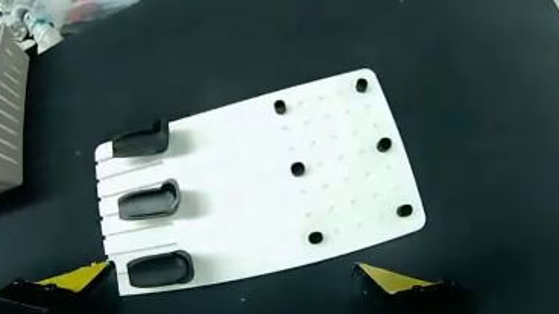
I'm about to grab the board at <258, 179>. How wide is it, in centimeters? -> 15.9 cm
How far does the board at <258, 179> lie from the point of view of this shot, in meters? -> 0.282 m
